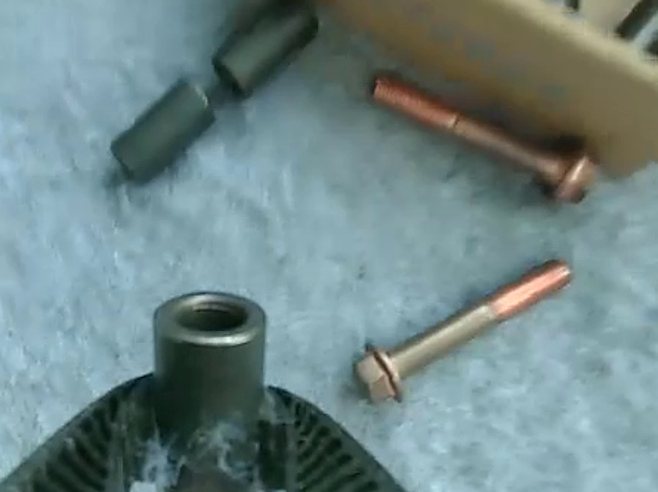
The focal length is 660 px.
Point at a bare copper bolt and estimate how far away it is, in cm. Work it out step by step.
Position in the image: (382, 368)
Opposite edges: (364, 382), (559, 291)
Size in the image = √((559 - 364)² + (382 - 291)²) = 215 px
Physical size ≈ 7.1 cm
Distance from the camera = focal length · physical size / size in the image = 660 · 7.1 / 215 = 21.8 cm
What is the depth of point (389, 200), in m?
0.22
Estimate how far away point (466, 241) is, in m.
0.22
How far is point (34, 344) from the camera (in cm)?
22.5
